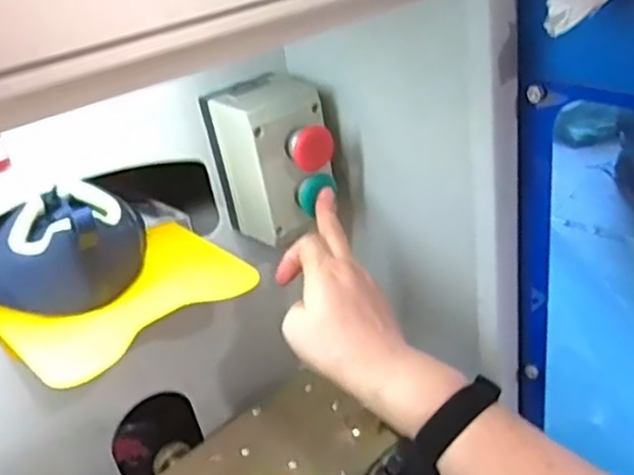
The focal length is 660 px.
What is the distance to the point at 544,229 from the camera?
46.4cm

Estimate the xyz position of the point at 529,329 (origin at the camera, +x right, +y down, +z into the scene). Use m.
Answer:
(0.174, 0.076, 0.520)

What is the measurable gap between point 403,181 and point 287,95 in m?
0.119

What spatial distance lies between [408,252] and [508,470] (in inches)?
9.39

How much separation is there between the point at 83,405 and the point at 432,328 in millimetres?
296

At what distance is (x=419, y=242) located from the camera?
1.846 feet

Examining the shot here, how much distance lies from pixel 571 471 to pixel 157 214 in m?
0.407

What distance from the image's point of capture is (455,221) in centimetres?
50.5

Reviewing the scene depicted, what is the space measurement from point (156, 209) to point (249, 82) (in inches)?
5.80

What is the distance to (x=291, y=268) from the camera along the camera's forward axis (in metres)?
0.530

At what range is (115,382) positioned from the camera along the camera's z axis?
1.947 feet

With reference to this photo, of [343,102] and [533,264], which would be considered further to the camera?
[343,102]

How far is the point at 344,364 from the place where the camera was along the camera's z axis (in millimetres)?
442

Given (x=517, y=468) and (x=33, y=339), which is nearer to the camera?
(x=517, y=468)

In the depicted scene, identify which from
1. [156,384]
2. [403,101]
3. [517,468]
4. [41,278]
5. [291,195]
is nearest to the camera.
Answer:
[517,468]

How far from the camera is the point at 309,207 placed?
1.850 feet

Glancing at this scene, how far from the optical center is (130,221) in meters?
0.495

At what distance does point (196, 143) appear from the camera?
0.579 m

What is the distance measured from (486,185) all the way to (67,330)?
29.4 cm

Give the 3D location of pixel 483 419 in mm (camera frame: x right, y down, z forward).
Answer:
(106, 116, 407)

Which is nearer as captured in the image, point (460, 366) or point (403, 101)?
point (403, 101)

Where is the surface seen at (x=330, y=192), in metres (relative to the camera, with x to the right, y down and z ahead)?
(0.013, -0.038, 0.559)

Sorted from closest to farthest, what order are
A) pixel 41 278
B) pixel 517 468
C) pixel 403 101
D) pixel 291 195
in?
pixel 517 468 → pixel 41 278 → pixel 403 101 → pixel 291 195
